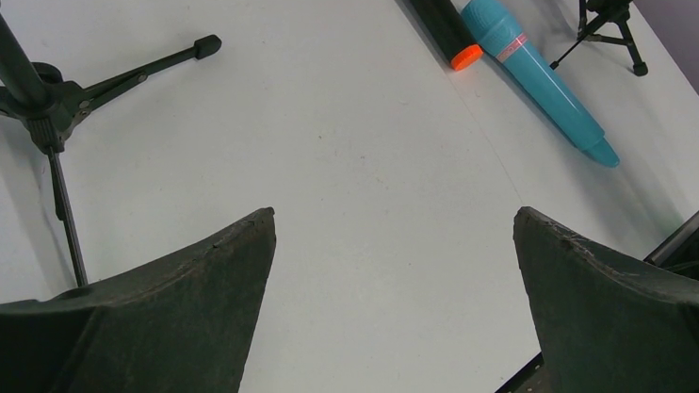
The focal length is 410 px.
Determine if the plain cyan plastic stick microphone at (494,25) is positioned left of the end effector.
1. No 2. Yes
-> 1
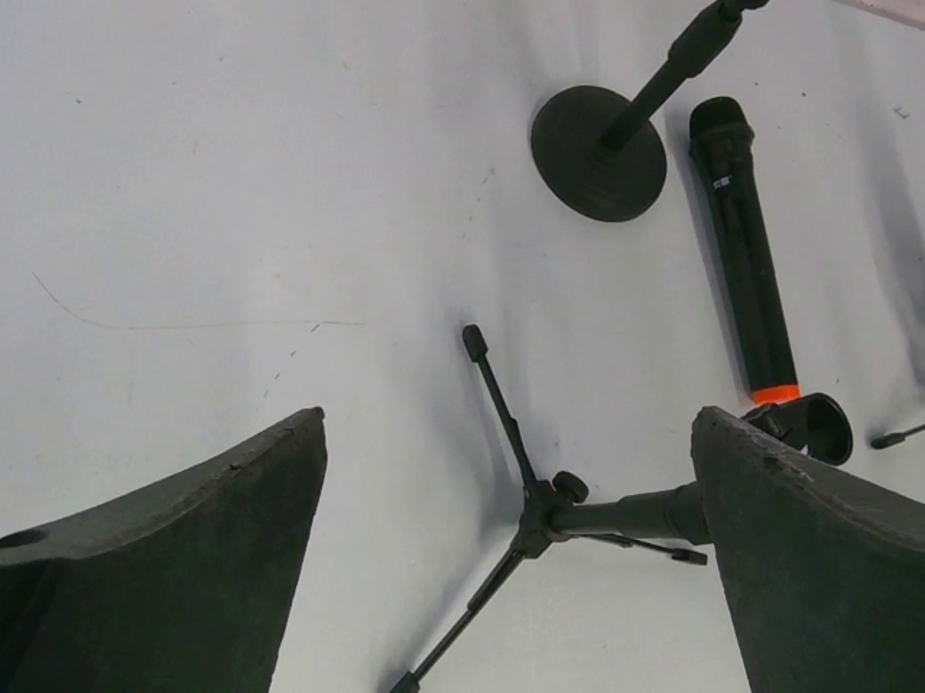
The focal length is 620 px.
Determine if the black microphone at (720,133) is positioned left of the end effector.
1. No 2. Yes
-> 1
